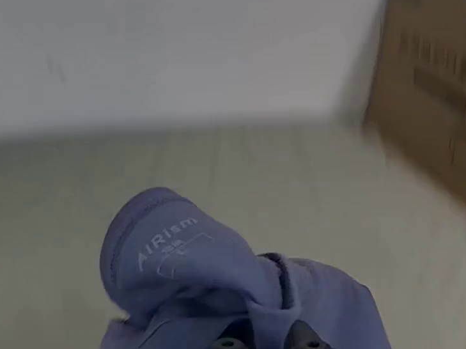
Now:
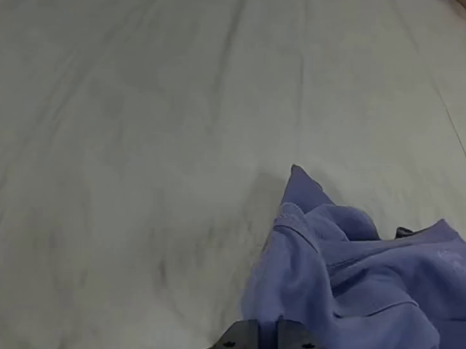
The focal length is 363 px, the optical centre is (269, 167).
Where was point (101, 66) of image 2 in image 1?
[21, 290]
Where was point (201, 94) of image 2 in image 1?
[104, 320]
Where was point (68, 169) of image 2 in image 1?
out of view
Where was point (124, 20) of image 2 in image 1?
[39, 229]
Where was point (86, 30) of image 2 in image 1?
[8, 242]
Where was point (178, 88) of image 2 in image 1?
[85, 315]
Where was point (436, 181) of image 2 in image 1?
out of view
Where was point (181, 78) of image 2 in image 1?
[88, 303]
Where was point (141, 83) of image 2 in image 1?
[55, 311]
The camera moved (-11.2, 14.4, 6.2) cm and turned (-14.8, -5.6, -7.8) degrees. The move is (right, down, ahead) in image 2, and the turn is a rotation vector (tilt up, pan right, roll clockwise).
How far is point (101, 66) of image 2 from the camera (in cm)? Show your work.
Same point in image 1: (21, 290)
Lens distortion: too large to triangulate
Estimated depth: about 43.0 cm
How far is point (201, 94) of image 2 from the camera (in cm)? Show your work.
Same point in image 1: (104, 320)
Lens distortion: too large to triangulate
Estimated depth: about 41.5 cm
